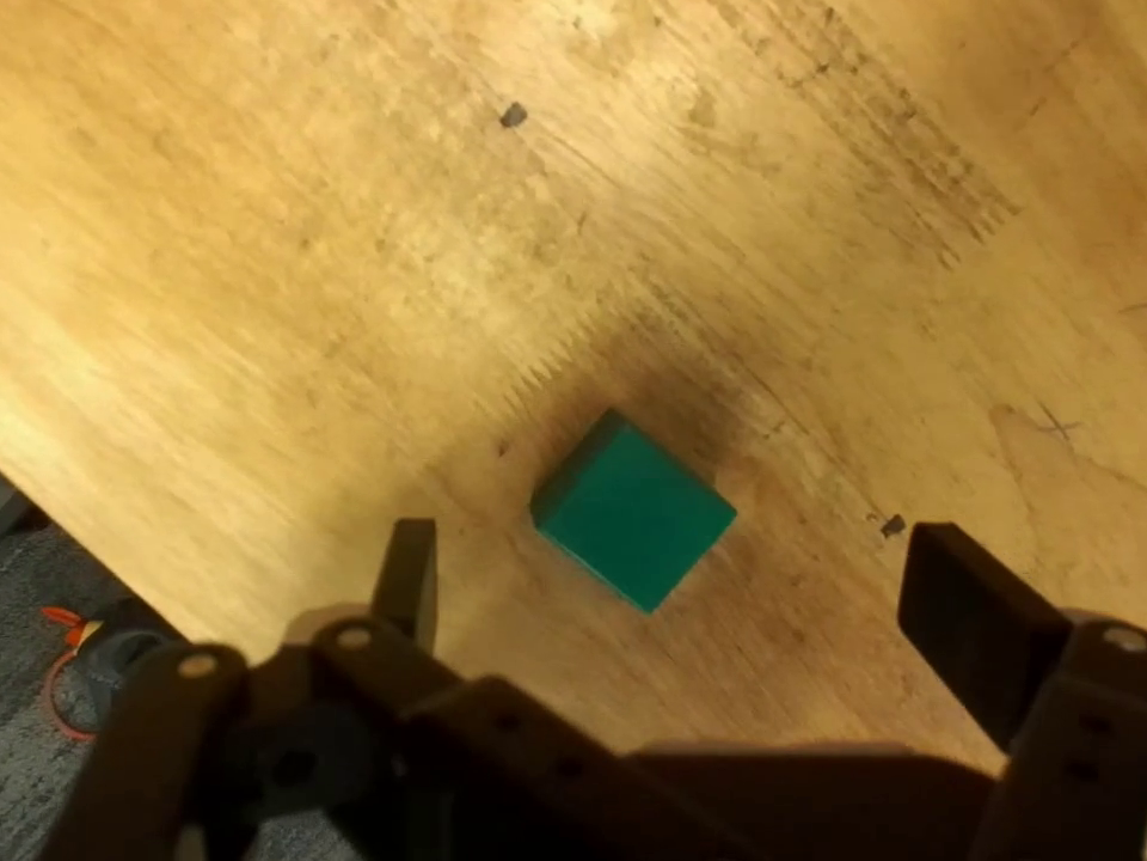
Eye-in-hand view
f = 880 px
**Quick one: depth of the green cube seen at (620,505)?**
19.4 centimeters.

